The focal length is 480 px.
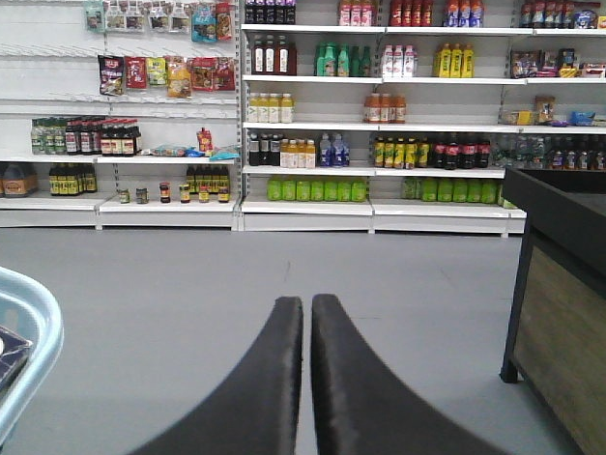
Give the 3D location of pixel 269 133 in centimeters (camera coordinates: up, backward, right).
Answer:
(64.6, -326.9, -23.5)

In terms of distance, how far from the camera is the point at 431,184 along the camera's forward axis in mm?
3339

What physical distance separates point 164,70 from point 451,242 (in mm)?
2253

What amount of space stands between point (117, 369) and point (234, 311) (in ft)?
1.869

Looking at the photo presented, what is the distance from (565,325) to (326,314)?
1431 mm

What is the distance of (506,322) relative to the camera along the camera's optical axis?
7.001 ft

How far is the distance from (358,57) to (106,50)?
1706 millimetres

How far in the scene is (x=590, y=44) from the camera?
123.67 inches

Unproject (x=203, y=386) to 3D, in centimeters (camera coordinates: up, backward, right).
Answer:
(-54.4, -166.1, -34.0)

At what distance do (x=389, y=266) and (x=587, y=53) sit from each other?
6.595 ft

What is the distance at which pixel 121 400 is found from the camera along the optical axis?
158.9 cm

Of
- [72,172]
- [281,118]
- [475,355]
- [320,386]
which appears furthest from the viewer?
[72,172]

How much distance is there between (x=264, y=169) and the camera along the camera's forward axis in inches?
125.88

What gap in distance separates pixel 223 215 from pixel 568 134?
7.748ft

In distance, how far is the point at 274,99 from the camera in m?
3.058

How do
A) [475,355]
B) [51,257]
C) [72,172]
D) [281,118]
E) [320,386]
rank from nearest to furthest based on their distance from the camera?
[320,386] < [475,355] < [51,257] < [281,118] < [72,172]

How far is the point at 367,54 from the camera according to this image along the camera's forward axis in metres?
3.200

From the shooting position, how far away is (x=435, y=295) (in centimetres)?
237.6

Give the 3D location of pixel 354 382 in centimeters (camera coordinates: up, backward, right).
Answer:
(-2.5, -8.0, 0.8)

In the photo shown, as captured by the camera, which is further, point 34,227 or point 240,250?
point 34,227

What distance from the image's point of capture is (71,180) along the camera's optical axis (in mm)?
3312

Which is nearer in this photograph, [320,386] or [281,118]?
[320,386]

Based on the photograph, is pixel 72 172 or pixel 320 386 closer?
pixel 320 386
